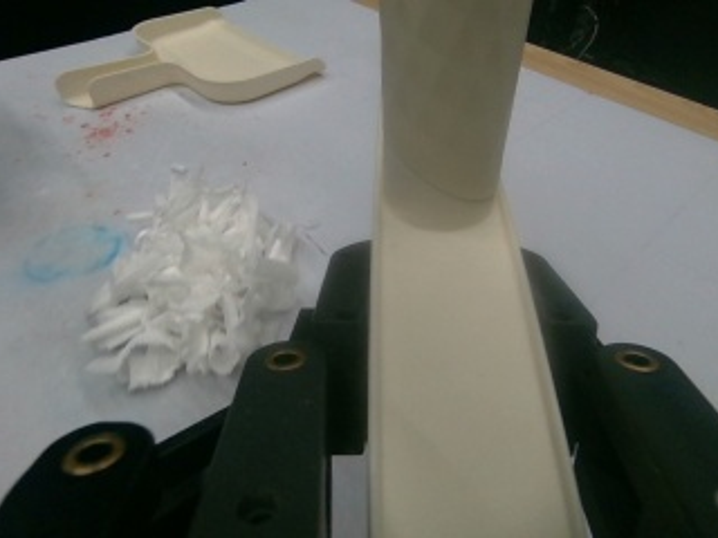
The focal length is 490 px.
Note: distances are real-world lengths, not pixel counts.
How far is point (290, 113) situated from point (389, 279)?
0.322 m

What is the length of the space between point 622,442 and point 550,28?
186.3 cm

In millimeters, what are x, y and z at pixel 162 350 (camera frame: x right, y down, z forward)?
(-89, 38, 229)

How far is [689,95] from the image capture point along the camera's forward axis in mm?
1509

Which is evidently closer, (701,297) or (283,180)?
(701,297)

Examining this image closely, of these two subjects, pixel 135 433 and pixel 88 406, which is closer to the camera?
pixel 135 433

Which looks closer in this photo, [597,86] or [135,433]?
[135,433]

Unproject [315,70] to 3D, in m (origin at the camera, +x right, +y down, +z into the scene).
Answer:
(-0.036, -0.168, 0.415)

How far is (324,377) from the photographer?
2.72 inches

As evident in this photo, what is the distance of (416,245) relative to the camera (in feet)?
0.314

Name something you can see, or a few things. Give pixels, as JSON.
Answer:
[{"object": "cream dustpan", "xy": [194, 57]}]

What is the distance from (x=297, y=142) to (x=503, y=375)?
304 millimetres

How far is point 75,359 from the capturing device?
22.8 cm

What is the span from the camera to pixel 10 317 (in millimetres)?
247

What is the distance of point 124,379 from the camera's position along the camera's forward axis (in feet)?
0.720

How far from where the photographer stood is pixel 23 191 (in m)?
0.318

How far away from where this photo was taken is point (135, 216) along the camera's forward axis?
29.4cm

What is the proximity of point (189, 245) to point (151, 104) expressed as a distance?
0.189 meters
